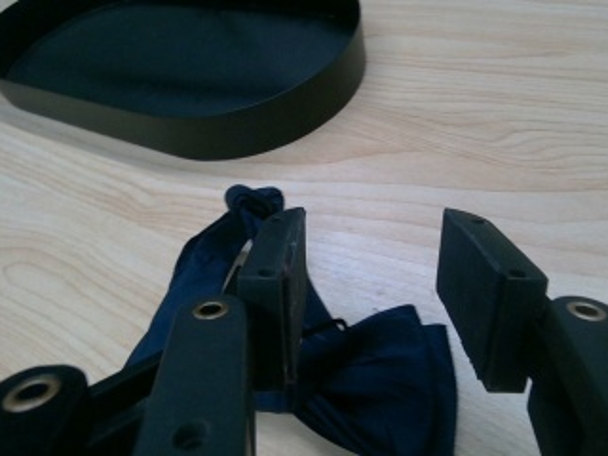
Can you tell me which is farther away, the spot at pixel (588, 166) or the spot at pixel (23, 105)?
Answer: the spot at pixel (23, 105)
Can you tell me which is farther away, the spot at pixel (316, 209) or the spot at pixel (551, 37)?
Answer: the spot at pixel (551, 37)
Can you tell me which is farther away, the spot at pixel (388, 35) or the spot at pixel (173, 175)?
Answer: the spot at pixel (388, 35)
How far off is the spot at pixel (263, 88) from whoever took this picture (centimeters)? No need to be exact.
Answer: around 25 centimeters
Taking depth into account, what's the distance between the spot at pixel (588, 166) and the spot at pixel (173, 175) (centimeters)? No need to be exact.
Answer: around 20 centimeters
